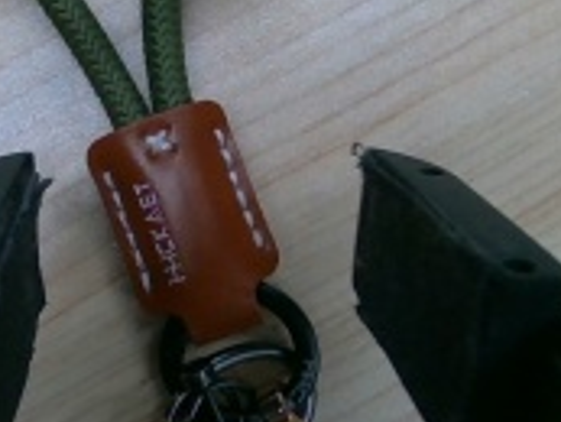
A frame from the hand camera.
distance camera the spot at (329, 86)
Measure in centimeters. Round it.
13
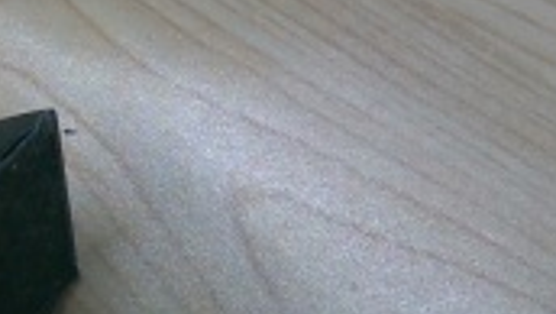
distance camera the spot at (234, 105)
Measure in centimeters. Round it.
11
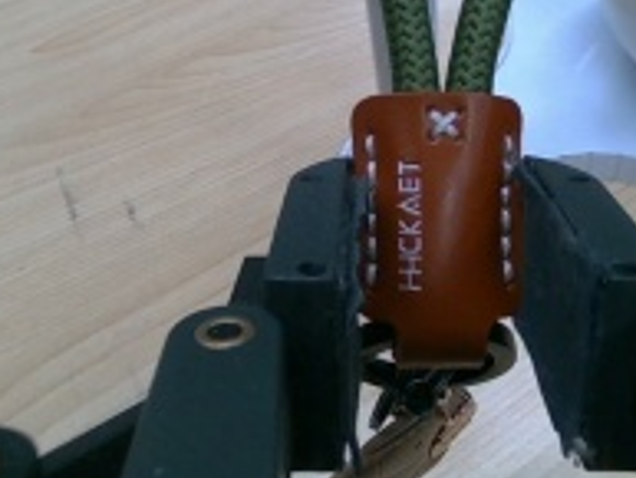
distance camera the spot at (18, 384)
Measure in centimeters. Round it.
25
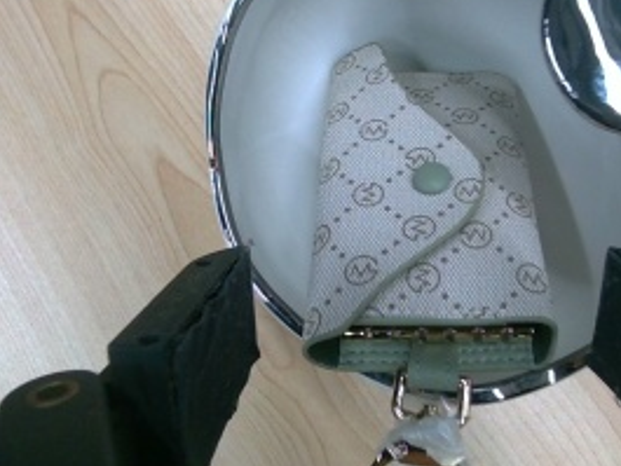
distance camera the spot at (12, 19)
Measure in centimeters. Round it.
23
